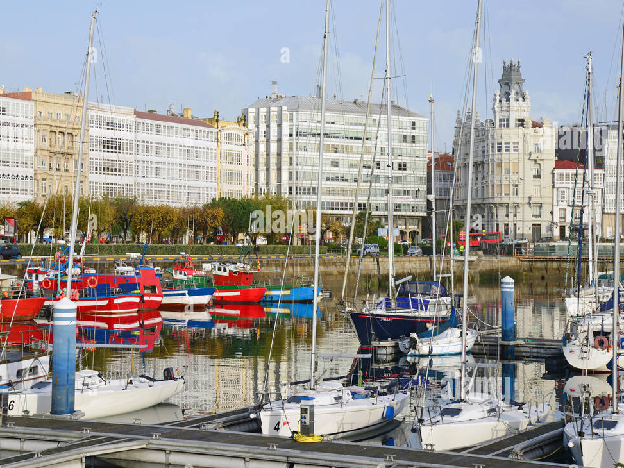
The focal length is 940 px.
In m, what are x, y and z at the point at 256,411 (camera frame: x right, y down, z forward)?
(-1.36, 4.38, 23.17)

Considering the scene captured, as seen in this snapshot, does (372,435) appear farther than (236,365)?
No

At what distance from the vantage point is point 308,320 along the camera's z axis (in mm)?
57642

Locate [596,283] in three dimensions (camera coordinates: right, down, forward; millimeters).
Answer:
(12720, 2227, 42426)

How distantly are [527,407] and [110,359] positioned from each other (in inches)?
793

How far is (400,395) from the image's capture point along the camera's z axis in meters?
25.6

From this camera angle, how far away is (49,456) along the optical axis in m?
18.1

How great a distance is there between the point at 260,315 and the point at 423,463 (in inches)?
1690

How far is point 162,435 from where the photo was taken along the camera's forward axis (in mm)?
20491

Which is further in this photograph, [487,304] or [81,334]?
[487,304]

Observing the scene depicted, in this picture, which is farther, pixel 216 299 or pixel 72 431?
pixel 216 299

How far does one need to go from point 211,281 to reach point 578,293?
34.4 meters

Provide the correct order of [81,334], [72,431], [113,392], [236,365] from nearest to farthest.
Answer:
[72,431] < [113,392] < [236,365] < [81,334]

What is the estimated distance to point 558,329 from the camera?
53.6 meters

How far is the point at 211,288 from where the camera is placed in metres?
63.4

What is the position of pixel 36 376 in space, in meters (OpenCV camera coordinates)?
(-7.89, 4.07, 26.69)

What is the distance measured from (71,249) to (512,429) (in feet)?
52.1

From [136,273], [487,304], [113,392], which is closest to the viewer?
[113,392]

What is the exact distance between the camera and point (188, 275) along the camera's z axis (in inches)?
2775

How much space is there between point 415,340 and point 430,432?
17.2 m

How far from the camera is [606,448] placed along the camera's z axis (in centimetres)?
1986

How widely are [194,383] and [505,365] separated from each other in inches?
534

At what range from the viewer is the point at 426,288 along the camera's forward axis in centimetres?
4882
